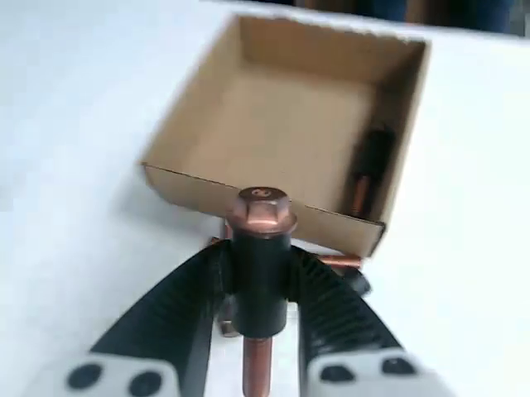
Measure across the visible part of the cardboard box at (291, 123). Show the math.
Physical size ≈ 15.5 cm
Edges: (181, 96), (405, 152)
Size in pixels = √((405 - 181)² + (152 - 96)²) = 231 px
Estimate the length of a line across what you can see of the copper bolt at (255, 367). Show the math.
Physical size ≈ 1.0 cm
Edges: (243, 367), (270, 367)
Size in pixels = 270 - 243 = 27 px
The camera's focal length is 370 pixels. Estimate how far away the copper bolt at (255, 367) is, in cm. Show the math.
Depth = focal length · physical size / size in pixels = 370 · 1.0 / 27 = 13.7 cm
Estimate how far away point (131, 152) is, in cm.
30.7
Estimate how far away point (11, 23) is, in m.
0.422
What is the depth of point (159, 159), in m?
0.251
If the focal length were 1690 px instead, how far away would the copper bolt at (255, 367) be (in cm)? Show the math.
Depth = focal length · physical size / size in pixels = 1690 · 1.0 / 27 = 62.6 cm
